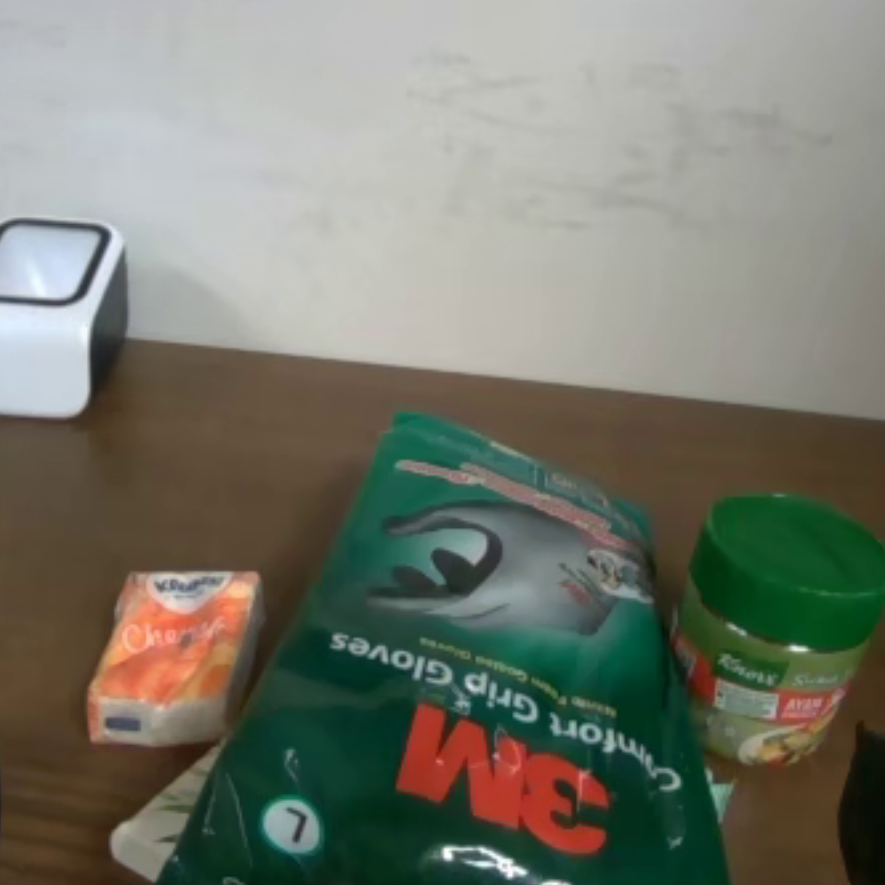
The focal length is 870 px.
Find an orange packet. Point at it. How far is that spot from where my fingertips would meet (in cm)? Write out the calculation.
Where the fingertips would meet: at (397, 779), depth ≈ 9.5 cm
Orange packet: at (168, 681), depth ≈ 30.5 cm
Forward = object depth − fingertip depth = 30.5 − 9.5 = 21.0 cm
Right of the fingertips ≈ -8.1 cm
Down from the fingertips ≈ 4.3 cm
Total distance = √(forward² + right² + down²) = √(21.0² + (-8.1)² + 4.3²) = 22.9 cm
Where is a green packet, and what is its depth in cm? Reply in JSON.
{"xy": [455, 787], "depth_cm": 22.2}
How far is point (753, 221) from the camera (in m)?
0.560
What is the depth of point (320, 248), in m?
0.593
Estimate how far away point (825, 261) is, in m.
0.568
